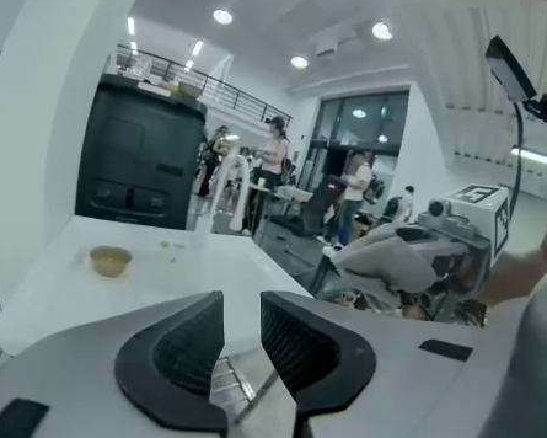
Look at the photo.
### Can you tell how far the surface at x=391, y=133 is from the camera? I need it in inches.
The depth is 152.9 in.

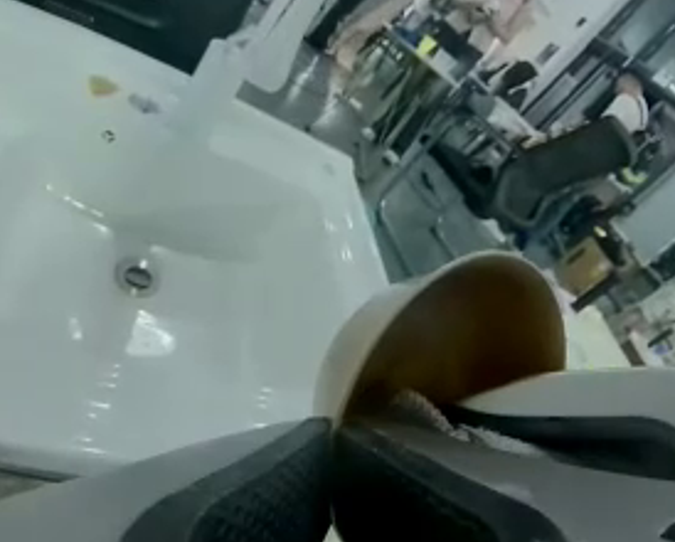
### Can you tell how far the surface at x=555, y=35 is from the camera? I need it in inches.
The depth is 158.6 in.

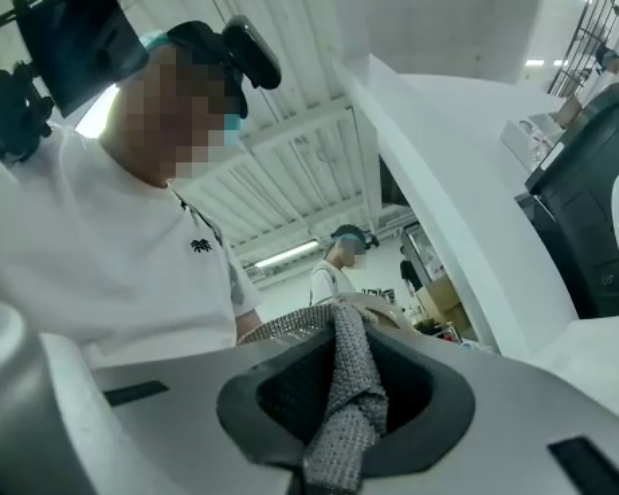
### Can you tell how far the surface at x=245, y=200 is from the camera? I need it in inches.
The depth is 96.7 in.

